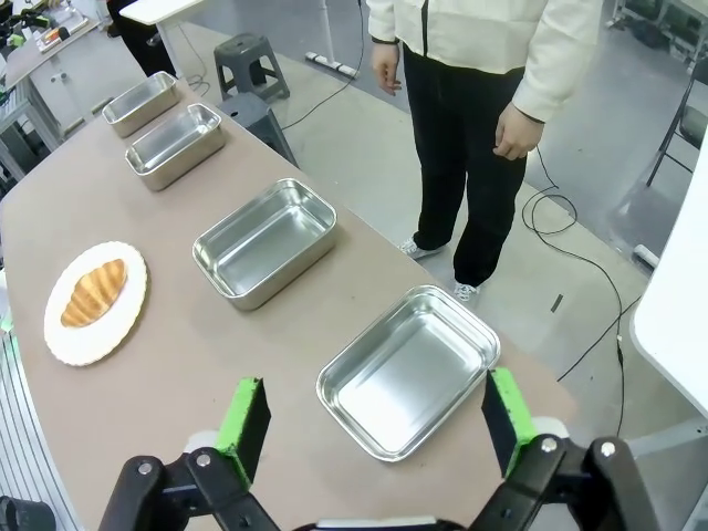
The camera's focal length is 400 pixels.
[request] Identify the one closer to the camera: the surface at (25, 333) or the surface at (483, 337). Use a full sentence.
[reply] Between the surface at (25, 333) and the surface at (483, 337), the one that comes first in depth is the surface at (483, 337).
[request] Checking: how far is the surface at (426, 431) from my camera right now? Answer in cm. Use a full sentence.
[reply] The z-distance from the camera to the surface at (426, 431) is 38.1 cm.
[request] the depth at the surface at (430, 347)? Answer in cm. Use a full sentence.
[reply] Seen from the camera, the surface at (430, 347) lies at a depth of 46.8 cm.
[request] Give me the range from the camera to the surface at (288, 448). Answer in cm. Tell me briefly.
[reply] The surface at (288, 448) sits 42.4 cm from the camera.
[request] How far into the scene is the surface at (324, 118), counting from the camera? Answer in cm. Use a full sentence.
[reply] From the lens, the surface at (324, 118) is about 217.7 cm away.
